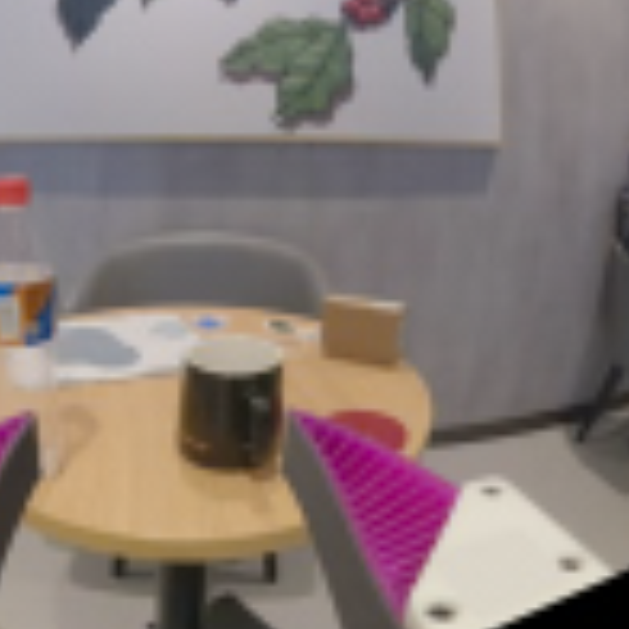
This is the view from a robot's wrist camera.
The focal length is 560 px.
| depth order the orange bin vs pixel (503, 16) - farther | Orange bin not found. |
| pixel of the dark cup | (227, 413) |
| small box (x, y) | (362, 330) |
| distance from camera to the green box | Not in this picture. |
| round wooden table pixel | (86, 394) |
